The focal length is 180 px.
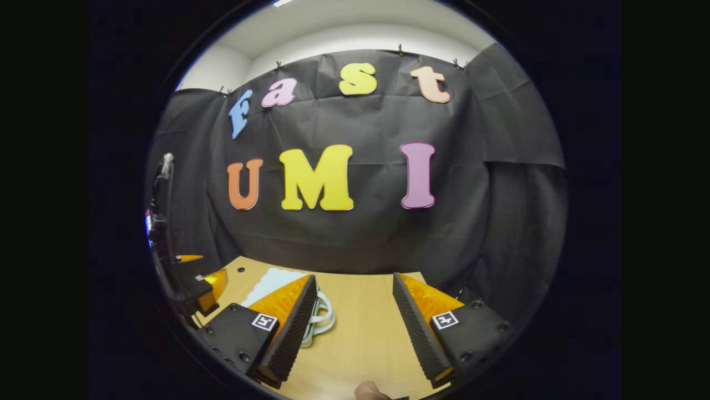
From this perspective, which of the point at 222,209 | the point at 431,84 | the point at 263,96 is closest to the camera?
the point at 431,84

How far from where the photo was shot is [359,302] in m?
0.62

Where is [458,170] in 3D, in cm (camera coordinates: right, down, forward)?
(50.3, -18.1, 74.7)

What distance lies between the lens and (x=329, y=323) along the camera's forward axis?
0.47 m

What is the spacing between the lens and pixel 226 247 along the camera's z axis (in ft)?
3.31

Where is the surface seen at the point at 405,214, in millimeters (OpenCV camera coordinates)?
(218, 59, 761)

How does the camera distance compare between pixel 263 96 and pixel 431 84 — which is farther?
pixel 263 96

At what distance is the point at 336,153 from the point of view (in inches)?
29.79

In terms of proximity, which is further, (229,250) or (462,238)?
(229,250)

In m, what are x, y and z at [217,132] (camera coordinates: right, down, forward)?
(-1.034, -0.595, 0.880)

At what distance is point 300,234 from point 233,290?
1.676 feet

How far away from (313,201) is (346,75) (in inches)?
31.62

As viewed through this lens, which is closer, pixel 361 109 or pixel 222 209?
pixel 361 109

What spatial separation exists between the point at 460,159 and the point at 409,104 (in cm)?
40.2

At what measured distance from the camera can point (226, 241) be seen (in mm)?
1009

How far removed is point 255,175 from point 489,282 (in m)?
1.55

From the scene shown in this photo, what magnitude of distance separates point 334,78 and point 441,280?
4.613ft

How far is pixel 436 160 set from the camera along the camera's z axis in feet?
2.35

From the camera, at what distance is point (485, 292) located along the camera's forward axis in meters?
0.72

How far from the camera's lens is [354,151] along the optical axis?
754mm

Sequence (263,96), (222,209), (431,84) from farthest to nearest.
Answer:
(222,209) → (263,96) → (431,84)

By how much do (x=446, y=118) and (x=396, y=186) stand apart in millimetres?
487

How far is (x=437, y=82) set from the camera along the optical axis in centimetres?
68.0
